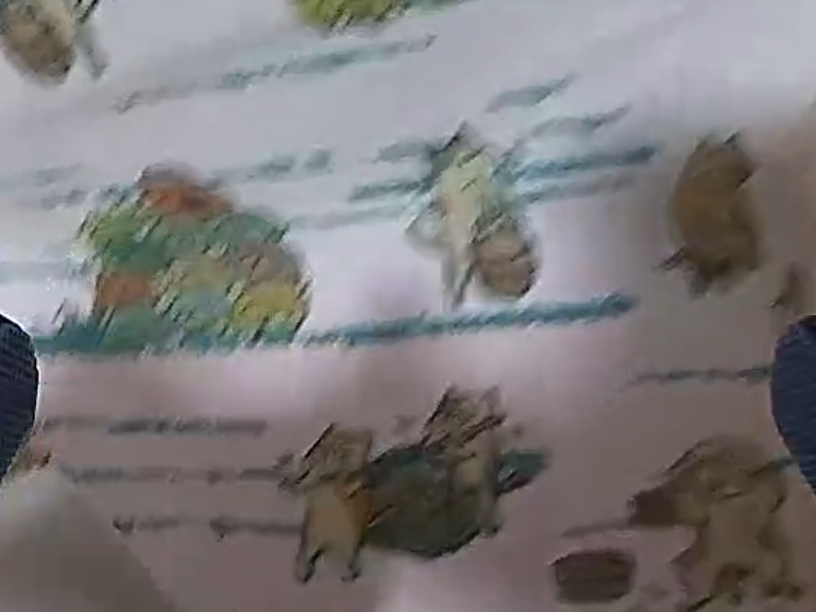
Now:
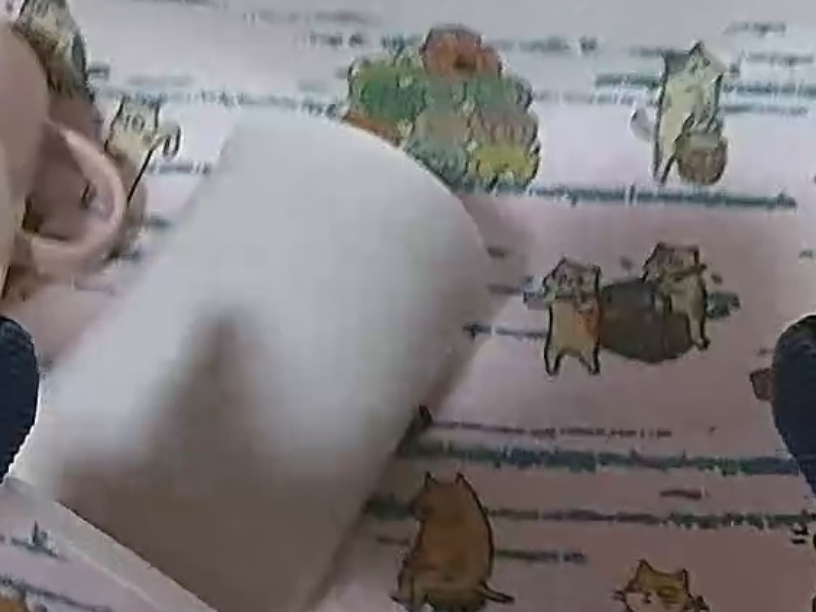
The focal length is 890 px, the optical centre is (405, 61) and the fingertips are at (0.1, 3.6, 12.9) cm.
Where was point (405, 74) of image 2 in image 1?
[140, 223]
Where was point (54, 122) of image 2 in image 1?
out of view
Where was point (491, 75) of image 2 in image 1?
[226, 212]
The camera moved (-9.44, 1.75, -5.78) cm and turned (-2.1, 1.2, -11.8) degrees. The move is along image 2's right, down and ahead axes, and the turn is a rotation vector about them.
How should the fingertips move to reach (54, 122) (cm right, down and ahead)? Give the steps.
In image 1: out of view, so can't triangulate
Estimated depth ≈ 31.5 cm
Right of the camera ≈ -13.2 cm
Down from the camera ≈ 2.3 cm
Offset = (right, down, depth) - fingertips = (-13.2, 2.3, 31.5) - (0.1, 3.6, 12.9) = (-13.3, -1.3, 18.6) cm
Would closing now pinch that exact spot? no
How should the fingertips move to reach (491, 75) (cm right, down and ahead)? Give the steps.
In image 1: (226, 212)
Lens distortion: small
With the camera's turn undone = (226, 212) rotated by (2.1, -1.2, 11.8) degrees = (184, 138)
Parallax in x = 184 - 491 = -307 px
Pixels from centre = 184 - 405 = -221 px
Depth = (focal length · move right - pixels from centre · move ahead) / parallax = (890 · (-9.44) - (-221) · (-5.78)) / (-307) = (-8401.6 - 1277.38) / (-307) = -9678.98 / (-307) = 31.5 cm
Right of the camera = (x - centre x) · depth / focal length = (491 - 405) · 31.5 / 890 = 3.0 cm
Down from the camera = (y - centre y) · depth / focal length = (75 - 61) · 31.5 / 890 = 0.5 cm
Offset = (right, down, depth) - fingertips = (3.0, 0.5, 31.5) - (0.1, 3.6, 12.9) = (2.9, -3.1, 18.6) cm
Would closing now pinch that exact spot? no
